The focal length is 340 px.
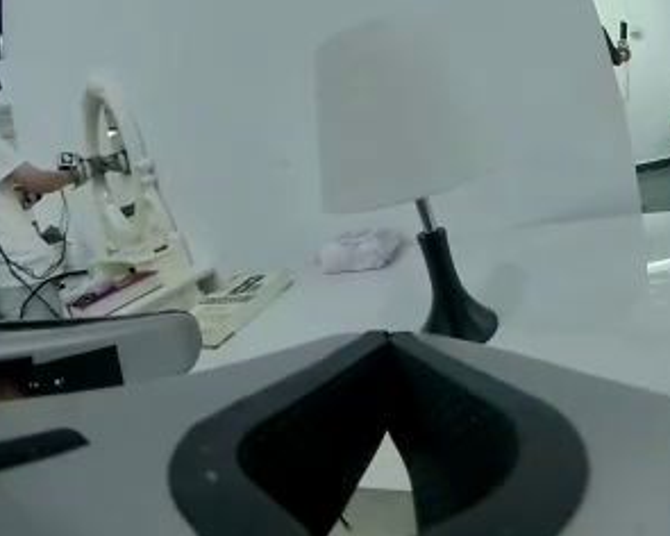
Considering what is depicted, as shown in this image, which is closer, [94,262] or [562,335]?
[562,335]

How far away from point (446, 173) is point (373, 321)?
307 millimetres

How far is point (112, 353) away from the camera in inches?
4.14

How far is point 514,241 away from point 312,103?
54.6 cm

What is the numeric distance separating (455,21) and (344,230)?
0.540 meters

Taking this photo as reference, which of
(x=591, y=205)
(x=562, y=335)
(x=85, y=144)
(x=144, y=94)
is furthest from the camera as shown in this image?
(x=85, y=144)

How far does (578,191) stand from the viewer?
52.6 centimetres

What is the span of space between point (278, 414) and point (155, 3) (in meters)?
1.369

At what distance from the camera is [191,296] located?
123.0 cm

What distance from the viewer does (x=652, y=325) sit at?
27.5 centimetres

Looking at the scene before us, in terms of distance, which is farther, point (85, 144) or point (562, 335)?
point (85, 144)

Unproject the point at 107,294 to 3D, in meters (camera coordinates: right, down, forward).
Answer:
(-0.699, 0.110, 1.016)

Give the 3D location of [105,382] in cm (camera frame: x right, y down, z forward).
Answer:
(-7.1, 3.9, 10.3)

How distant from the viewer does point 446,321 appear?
0.406m

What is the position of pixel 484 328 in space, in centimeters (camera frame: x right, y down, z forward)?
(17.3, 7.7, 39.2)

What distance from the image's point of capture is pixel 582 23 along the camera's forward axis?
386 millimetres

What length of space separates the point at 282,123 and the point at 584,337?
78.1 cm

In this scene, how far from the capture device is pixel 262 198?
0.970m

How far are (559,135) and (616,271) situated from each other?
276mm

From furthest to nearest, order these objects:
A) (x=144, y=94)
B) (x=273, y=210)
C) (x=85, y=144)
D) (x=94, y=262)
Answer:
(x=94, y=262)
(x=85, y=144)
(x=144, y=94)
(x=273, y=210)

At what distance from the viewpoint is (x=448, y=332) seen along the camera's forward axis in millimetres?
405

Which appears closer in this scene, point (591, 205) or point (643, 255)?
point (643, 255)

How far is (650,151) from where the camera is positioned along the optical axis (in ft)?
7.055
